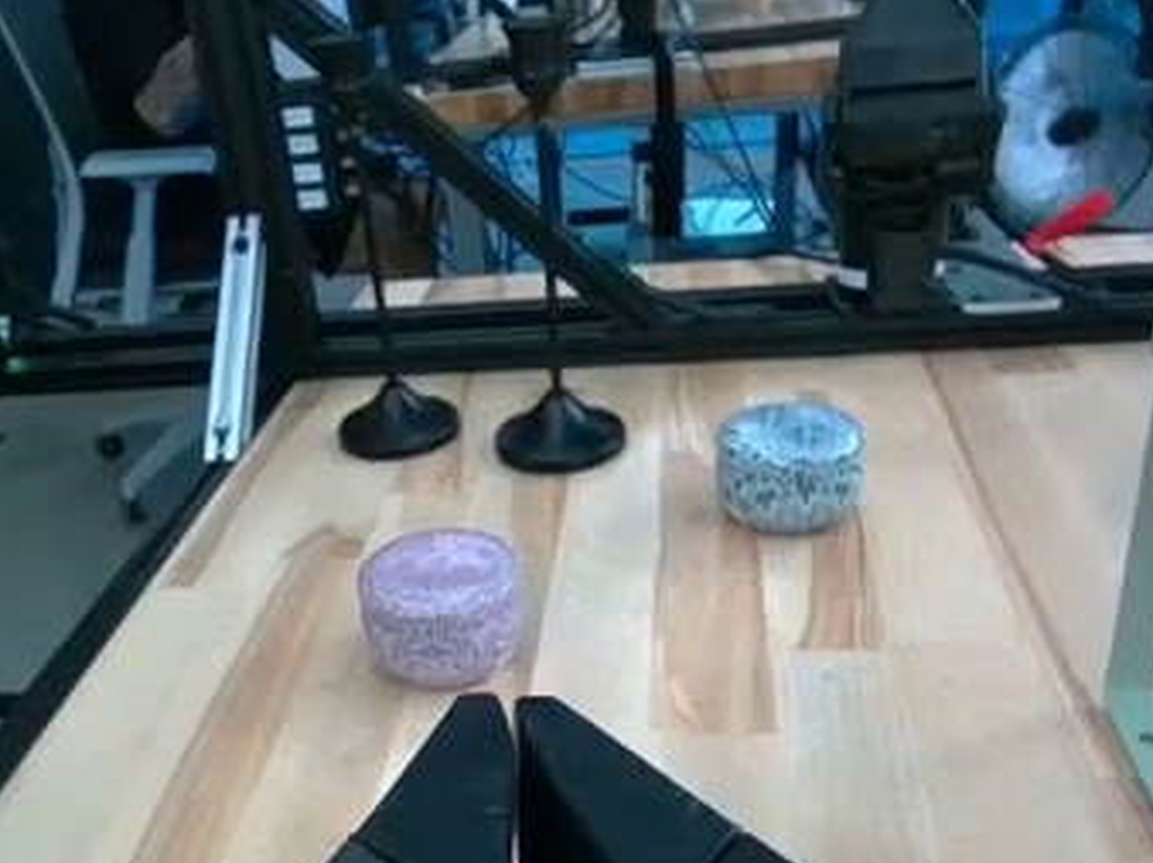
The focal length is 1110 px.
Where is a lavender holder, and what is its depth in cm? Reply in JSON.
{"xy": [441, 574], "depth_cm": 41.7}
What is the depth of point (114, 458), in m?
2.732
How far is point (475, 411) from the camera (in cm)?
63.8
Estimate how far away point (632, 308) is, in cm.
66.0
